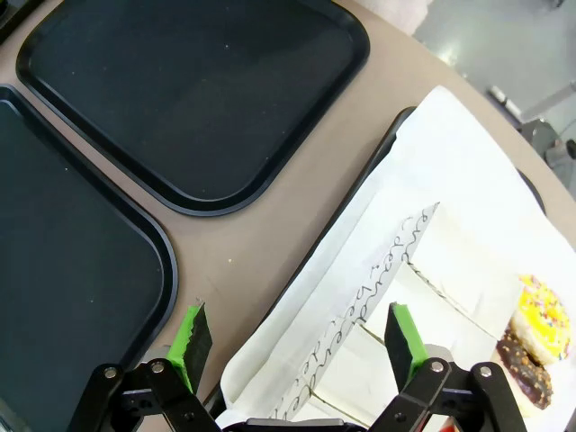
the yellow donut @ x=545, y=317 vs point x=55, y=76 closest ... The yellow donut @ x=545, y=317
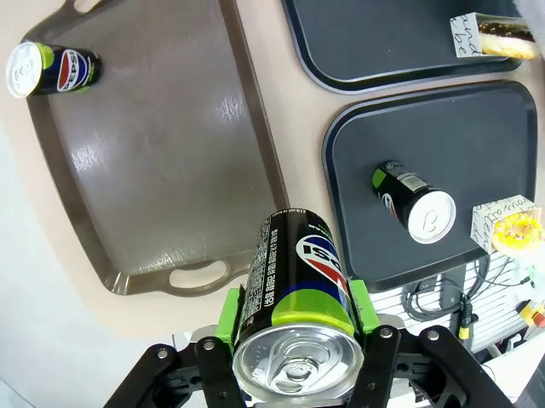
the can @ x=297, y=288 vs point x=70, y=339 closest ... The can @ x=297, y=288
